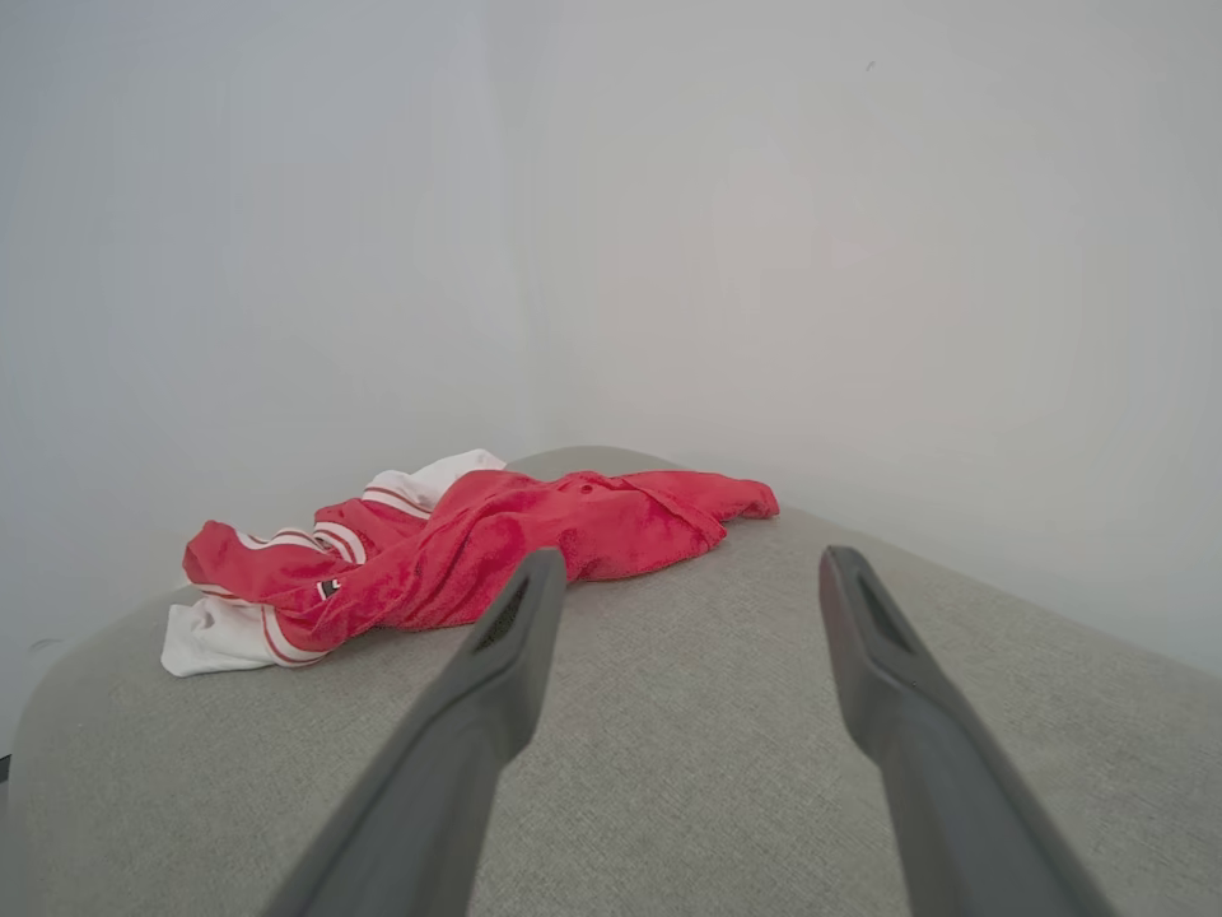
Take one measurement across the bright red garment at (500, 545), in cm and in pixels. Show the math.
Real span ≈ 38.4 cm
Edge pixels: (224, 598), (773, 493)
Apparent span = sqrt((773 - 224)^2 + (598 - 493)^2) = 559 px
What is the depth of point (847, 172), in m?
0.546
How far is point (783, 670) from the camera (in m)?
0.342
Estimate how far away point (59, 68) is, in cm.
58.4
